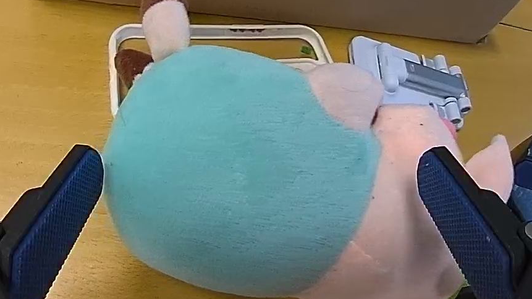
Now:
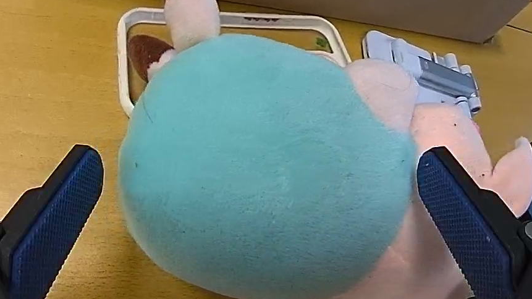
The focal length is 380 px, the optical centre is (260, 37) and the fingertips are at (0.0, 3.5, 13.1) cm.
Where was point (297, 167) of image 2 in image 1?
[252, 163]
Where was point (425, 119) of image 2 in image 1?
[391, 119]
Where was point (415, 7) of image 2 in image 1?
[403, 11]
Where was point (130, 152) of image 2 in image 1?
[107, 154]
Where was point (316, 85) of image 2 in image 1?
[271, 89]
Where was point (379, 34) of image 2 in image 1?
[365, 39]
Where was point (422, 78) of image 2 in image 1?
[408, 81]
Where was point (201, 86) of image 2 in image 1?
[167, 94]
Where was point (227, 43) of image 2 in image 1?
[193, 54]
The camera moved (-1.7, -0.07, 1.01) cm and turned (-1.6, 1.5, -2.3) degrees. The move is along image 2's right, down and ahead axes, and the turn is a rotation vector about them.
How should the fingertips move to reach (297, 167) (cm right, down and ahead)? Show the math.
Same point in image 1: (252, 163)
Lens distortion: small
Corrected for the turn = (252, 163) rotated by (1.6, -1.5, 2.3) degrees = (237, 151)
Disparity in x = 237 - 297 = -60 px
Pixels from centre = 237 - 260 = -23 px
Depth = (focal length * move right - pixels from centre * move ahead) / disparity = (380 * (-1.7) - (-23) * 1.01) / (-60) = (-646 - (-23.23)) / (-60) = -622.77 / (-60) = 10.4 cm
Right of the camera: about 1.1 cm
Down from the camera: about 3.7 cm
From the fingertips = (right, down, depth) - fingertips = (1.1, 3.7, 10.4) - (0.0, 3.5, 13.1) = (1.1, 0.2, -2.7) cm
Between the fingers? maybe
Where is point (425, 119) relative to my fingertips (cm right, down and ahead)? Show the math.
Same point in image 1: (391, 119)
Lens distortion: too large to triangulate
Estimated depth: about 13.8 cm
Right of the camera: about 6.5 cm
Down from the camera: about 3.3 cm
From the fingertips = (right, down, depth) - fingertips = (6.5, 3.3, 13.8) - (0.0, 3.5, 13.1) = (6.5, -0.2, 0.7) cm
Between the fingers? no
